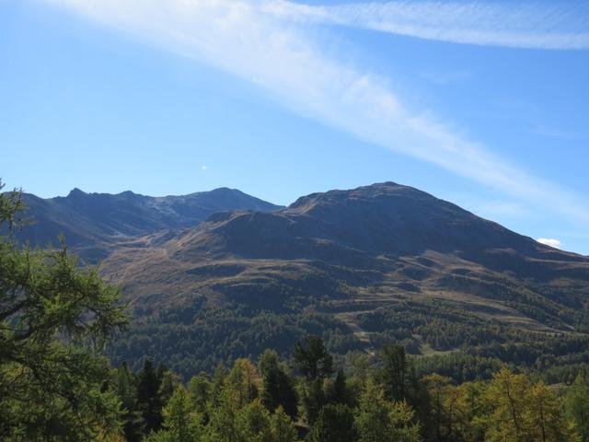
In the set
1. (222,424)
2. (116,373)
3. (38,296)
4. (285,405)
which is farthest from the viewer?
(285,405)

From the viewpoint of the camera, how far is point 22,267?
15.7 meters

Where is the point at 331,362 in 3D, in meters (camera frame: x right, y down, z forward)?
(6.21, 23.53, 75.75)

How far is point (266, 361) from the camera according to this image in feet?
250

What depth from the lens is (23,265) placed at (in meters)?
15.7

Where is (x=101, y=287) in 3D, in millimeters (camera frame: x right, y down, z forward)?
(-7021, 2430, 16562)

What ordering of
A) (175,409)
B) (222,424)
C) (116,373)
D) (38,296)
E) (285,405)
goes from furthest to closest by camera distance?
(285,405) > (116,373) > (222,424) > (175,409) > (38,296)

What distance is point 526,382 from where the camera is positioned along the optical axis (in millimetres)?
49906

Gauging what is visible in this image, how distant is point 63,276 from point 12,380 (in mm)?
3751

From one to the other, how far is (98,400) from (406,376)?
65.0 metres

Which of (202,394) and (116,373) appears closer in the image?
(116,373)

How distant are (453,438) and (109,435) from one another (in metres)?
57.9

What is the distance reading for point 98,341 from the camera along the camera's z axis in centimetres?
1727

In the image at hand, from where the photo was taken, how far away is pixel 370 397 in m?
52.5

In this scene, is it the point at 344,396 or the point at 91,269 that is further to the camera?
the point at 344,396

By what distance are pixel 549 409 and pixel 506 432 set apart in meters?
5.16

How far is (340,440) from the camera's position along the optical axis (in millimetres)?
53469

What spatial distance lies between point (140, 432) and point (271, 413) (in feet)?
64.9

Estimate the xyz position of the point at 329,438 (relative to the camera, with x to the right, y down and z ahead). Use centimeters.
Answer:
(406, 2560, 5350)

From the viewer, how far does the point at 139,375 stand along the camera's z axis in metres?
71.7

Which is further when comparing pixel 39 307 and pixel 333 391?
pixel 333 391

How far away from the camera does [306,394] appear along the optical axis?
233ft

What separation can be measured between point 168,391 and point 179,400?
37.9 metres
